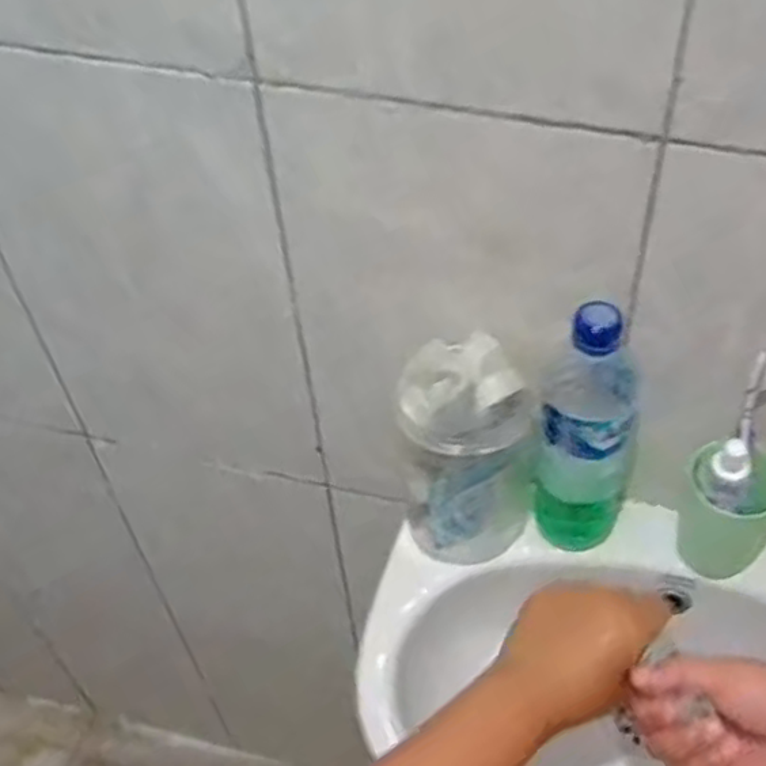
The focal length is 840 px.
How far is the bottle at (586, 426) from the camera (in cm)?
60.9
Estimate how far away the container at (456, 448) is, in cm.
62.3
